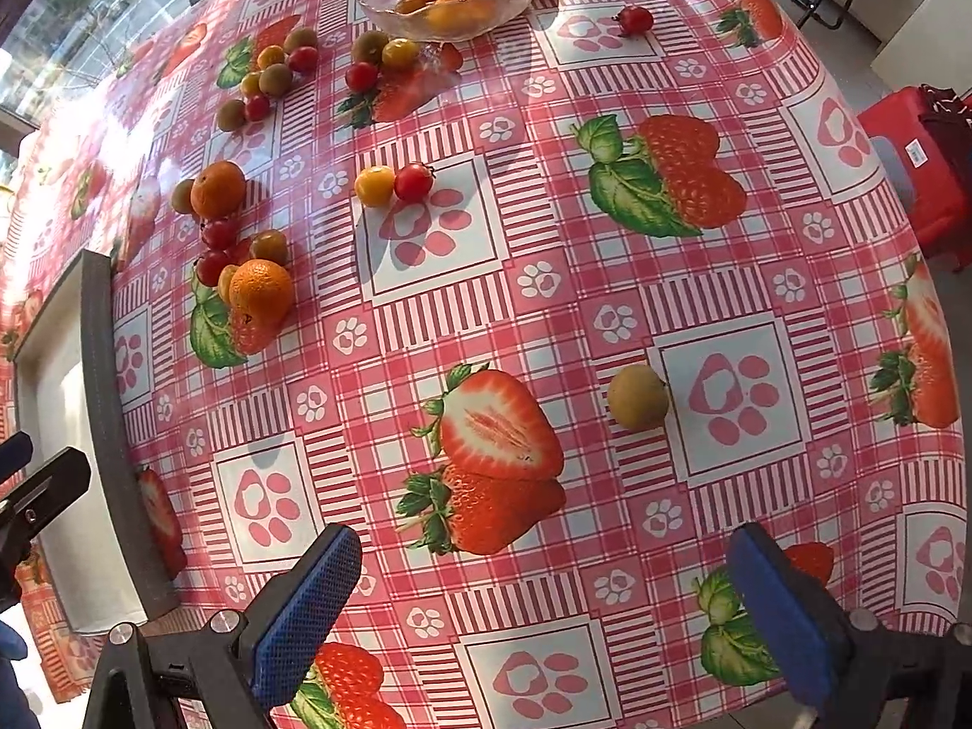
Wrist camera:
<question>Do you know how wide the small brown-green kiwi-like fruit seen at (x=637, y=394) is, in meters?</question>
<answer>0.026 m</answer>
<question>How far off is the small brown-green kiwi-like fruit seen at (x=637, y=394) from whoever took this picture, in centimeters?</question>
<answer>17.6 cm</answer>
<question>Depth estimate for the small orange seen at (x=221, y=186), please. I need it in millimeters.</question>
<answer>184 mm</answer>
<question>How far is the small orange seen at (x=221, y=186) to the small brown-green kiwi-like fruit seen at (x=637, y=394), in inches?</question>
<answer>10.5 in</answer>
